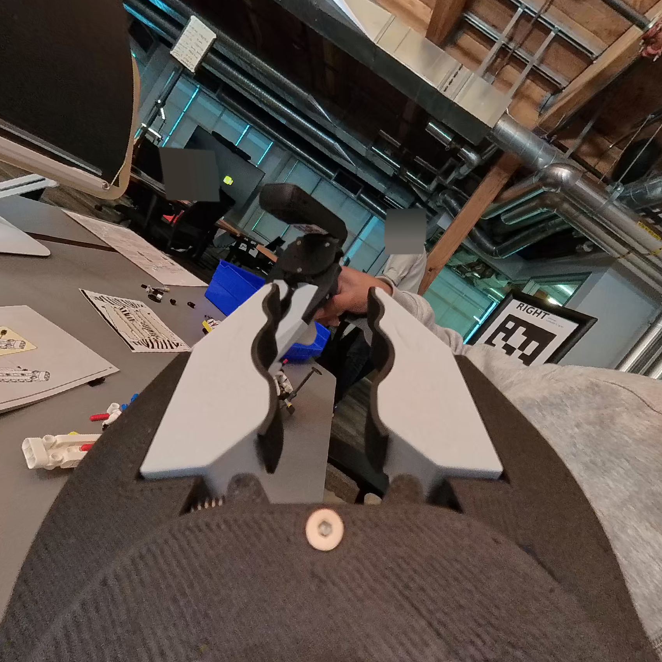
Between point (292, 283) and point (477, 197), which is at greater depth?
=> point (477, 197)
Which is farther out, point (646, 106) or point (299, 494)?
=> point (646, 106)
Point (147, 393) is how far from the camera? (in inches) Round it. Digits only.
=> 3
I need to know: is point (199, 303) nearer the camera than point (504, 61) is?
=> Yes.
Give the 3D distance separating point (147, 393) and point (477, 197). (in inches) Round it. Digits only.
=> 139
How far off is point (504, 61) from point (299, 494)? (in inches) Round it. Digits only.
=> 152
